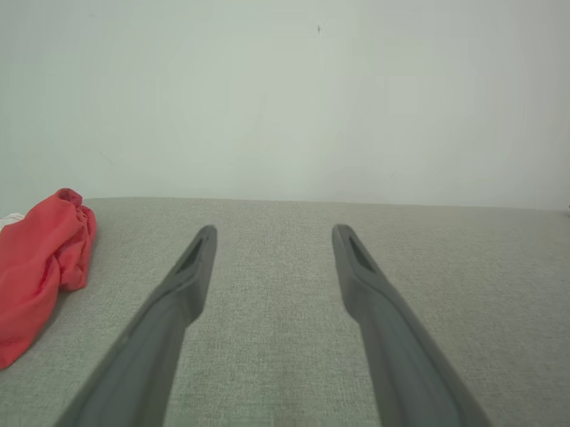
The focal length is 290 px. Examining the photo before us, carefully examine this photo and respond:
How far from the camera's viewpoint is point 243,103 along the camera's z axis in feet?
1.722

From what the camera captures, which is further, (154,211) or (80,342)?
(154,211)

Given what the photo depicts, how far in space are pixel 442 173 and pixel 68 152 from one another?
0.753 meters

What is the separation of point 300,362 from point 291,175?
1.412ft

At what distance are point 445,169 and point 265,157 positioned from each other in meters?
0.366

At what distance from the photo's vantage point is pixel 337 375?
0.188 metres

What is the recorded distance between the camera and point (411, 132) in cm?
56.4

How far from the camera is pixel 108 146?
1.774 feet

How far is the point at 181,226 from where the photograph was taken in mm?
347

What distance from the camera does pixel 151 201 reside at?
1.383 ft

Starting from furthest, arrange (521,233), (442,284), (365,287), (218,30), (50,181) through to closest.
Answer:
(50,181)
(218,30)
(521,233)
(442,284)
(365,287)

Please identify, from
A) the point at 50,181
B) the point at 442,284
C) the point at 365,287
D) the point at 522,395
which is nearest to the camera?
the point at 365,287

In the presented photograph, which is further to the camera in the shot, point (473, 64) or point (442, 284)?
point (473, 64)

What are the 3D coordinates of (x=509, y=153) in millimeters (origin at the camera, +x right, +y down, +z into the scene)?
(451, -120, 590)

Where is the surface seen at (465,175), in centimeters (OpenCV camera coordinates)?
(37.0, -7.7, 60.5)

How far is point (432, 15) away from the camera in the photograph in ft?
1.590

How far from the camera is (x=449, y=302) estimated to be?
252 mm

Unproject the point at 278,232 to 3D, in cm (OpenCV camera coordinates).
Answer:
(-0.9, 2.3, 34.1)

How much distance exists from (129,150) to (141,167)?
0.128 ft

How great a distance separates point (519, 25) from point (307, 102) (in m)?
0.380

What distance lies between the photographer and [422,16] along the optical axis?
0.484m

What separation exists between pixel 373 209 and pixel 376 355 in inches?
14.73

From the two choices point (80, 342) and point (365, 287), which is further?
point (80, 342)
